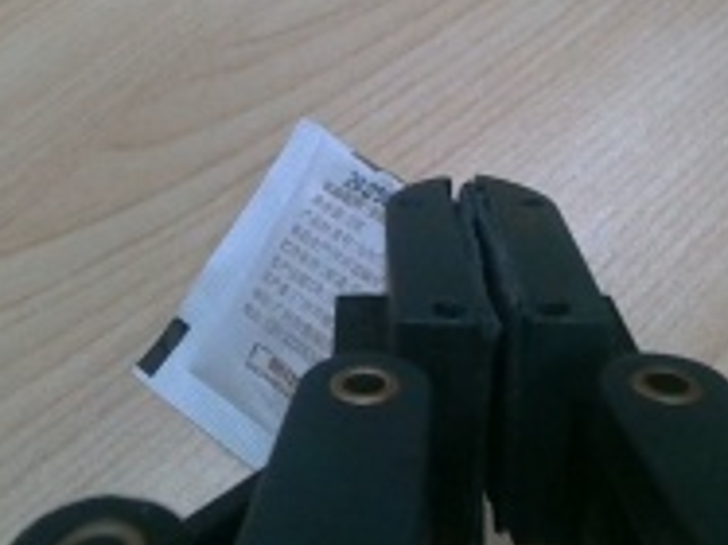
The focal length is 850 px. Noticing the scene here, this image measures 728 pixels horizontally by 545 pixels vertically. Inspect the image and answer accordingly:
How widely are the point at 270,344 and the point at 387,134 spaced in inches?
1.75

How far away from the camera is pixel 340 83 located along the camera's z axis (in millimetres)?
158

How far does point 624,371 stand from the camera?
0.246ft

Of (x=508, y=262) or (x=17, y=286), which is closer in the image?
(x=508, y=262)

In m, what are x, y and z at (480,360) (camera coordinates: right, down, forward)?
(0.011, 0.008, 0.081)

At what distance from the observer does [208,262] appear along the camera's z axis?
0.14m

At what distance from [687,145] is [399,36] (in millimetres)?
58

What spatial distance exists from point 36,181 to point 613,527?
0.12 m

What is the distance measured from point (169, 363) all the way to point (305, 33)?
69 millimetres

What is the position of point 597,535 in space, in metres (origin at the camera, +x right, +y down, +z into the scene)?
(0.021, 0.023, 0.077)

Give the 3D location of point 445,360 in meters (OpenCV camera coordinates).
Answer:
(0.008, 0.008, 0.081)

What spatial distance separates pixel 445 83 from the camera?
15.7 centimetres

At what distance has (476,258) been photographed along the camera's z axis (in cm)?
9.5

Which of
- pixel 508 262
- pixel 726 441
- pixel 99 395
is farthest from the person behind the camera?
pixel 99 395

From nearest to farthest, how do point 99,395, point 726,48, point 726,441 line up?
point 726,441 < point 99,395 < point 726,48

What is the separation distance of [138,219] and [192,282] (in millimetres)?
16

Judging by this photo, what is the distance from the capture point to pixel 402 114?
155 mm

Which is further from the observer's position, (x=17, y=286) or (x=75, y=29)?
(x=75, y=29)

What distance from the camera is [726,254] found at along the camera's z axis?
0.14m

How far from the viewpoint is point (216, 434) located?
5.26 inches

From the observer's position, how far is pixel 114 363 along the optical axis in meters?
0.14

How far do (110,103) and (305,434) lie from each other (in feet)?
0.36
